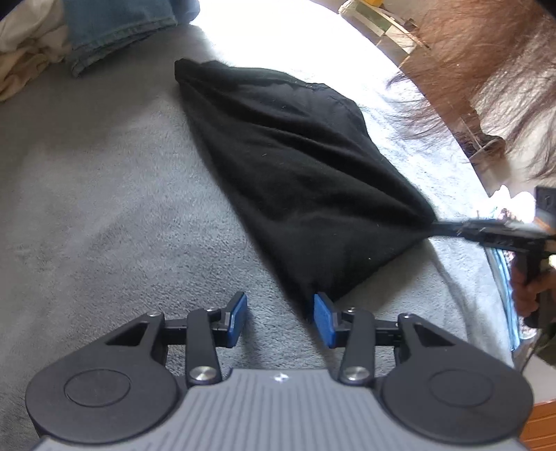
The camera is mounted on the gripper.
Measured in 3D, the distance from the wide grey plush blanket at pixel (104, 194) to the spot at (253, 334) is one hundred twenty-five millimetres.
Of the black soft-knit garment at pixel (295, 166) and the spot at (84, 186), nearest the camera position is the spot at (84, 186).
The range from the camera to the wide grey plush blanket at pixel (104, 194) is one hundred thirty-three millimetres.
The distance separating the black soft-knit garment at pixel (295, 166) and the spot at (192, 230) is roughly ninety-three millimetres.
Comparing the spot at (305, 354) with the spot at (133, 347), the nearer to the camera is the spot at (133, 347).
The direct distance between the spot at (84, 186) and the spot at (305, 354) works out to one hundred seventy-four millimetres.
